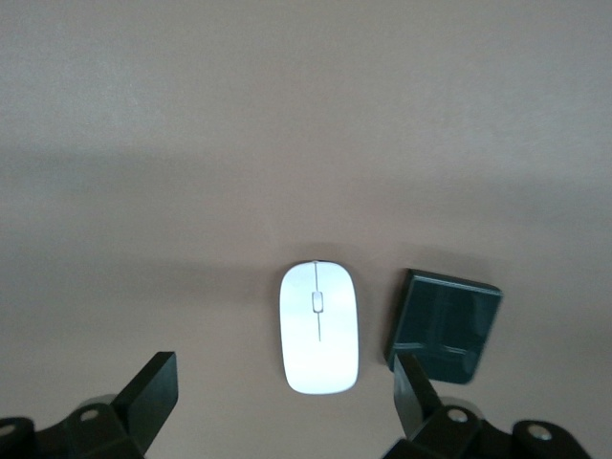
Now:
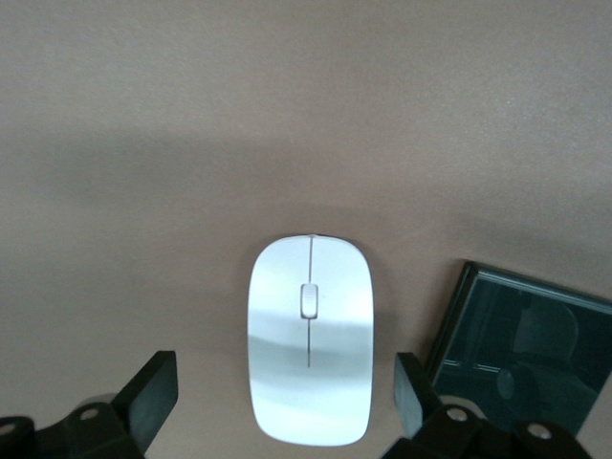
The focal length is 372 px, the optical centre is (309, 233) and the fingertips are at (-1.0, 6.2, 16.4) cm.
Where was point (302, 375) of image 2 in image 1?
[316, 347]
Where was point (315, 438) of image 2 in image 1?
[325, 388]
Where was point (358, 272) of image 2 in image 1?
[345, 282]
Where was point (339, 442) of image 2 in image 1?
[340, 389]
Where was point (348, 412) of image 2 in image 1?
[345, 368]
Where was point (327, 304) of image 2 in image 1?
[328, 303]
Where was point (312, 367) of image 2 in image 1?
[321, 342]
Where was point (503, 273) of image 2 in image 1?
[428, 274]
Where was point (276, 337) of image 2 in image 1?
[299, 325]
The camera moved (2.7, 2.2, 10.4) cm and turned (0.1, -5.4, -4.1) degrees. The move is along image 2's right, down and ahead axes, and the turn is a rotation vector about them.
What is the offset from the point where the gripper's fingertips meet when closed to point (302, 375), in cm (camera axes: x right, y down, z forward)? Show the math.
Same point in image 1: (316, 347)
Lens distortion: small
Without the rotation = (316, 347) rotated by (-0.1, 5.4, 4.1) degrees = (343, 350)
Shift in x = 343 − 302 = 41 px
Pixels from centre = 343 − 309 = 34 px
Depth = (focal length × move right − pixels from centre × move ahead) ÷ shift = (372 × 2.7 − 34 × 10.4) ÷ 41 = (1004.4 − 353.6) ÷ 41 = 650.8 ÷ 41 = 15.9 cm
Right of the camera = (x − centre x) × depth ÷ focal length = (302 − 309) × 15.9 ÷ 372 = -0.3 cm
Down from the camera = (y − centre y) × depth ÷ focal length = (375 − 233) × 15.9 ÷ 372 = 6.1 cm
Offset = (right, down, depth) − fingertips = (-0.3, 6.1, 15.9) − (-1.0, 6.2, 16.4) = (0.7, -0.1, -0.5) cm
Between the fingers? yes
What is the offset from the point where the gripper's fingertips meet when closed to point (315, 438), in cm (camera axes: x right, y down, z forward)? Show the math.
Same point in image 1: (325, 388)
Lens distortion: small
Without the rotation = (325, 388) rotated by (-0.1, 5.4, 4.1) degrees = (349, 392)
Shift in y = 392 − 438 = -46 px
Pixels from centre = 392 − 233 = 159 px
Depth = (focal length × move down − pixels from centre × move ahead) ÷ shift = (372 × 2.2 − 159 × 10.4) ÷ (-46) = (818.4 − 1653.6) ÷ (-46) = -835.2 ÷ (-46) = 18.2 cm
Right of the camera = (x − centre x) × depth ÷ focal length = (315 − 309) × 18.2 ÷ 372 = 0.3 cm
Down from the camera = (y − centre y) × depth ÷ focal length = (438 − 233) × 18.2 ÷ 372 = 10.0 cm
Offset = (right, down, depth) − fingertips = (0.3, 10.0, 18.2) − (-1.0, 6.2, 16.4) = (1.3, 3.8, 1.8) cm
Between the fingers? no
